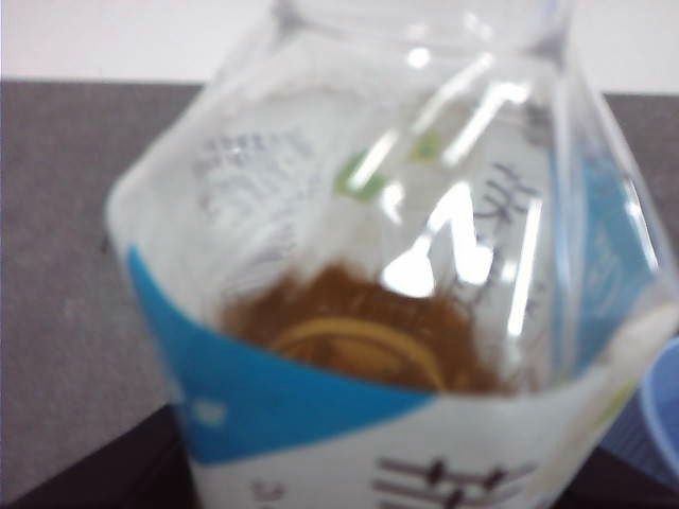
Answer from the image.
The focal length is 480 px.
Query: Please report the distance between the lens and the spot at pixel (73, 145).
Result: 45.3 cm.
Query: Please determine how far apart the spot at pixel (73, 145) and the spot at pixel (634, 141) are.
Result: 58.0 cm.
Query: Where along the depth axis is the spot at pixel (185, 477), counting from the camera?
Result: 8.5 cm.
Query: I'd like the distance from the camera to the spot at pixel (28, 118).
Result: 48.7 cm.
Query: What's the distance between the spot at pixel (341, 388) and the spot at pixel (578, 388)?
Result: 12.4 cm.
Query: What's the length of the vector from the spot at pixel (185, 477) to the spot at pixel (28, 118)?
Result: 52.9 cm.
